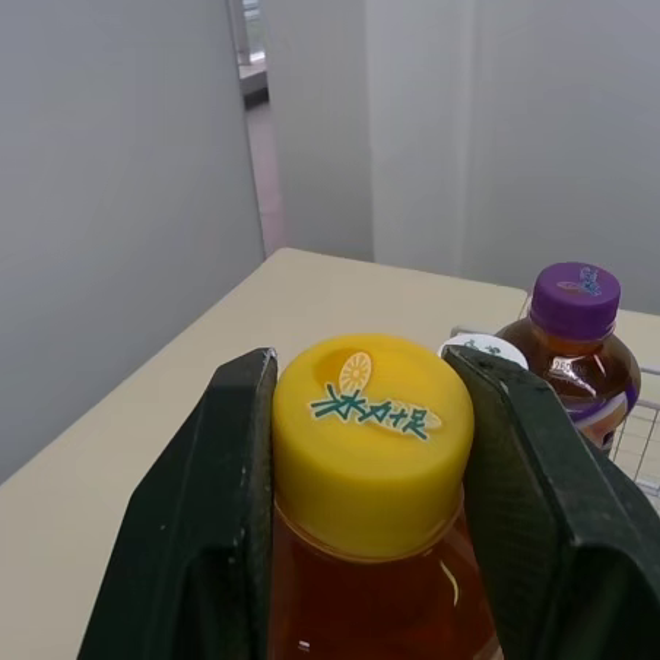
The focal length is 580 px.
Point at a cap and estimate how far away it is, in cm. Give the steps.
Location: (373, 411)
Edge pixels: (373, 335), (373, 559)
Apparent size = 559 - 335 = 224 px
Actual size ≈ 3.3 cm
Distance from the camera = focal length · actual size / apparent size = 580 · 3.3 / 224 = 8.5 cm
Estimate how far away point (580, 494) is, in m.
0.061
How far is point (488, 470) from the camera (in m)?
0.078
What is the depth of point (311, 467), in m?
0.077
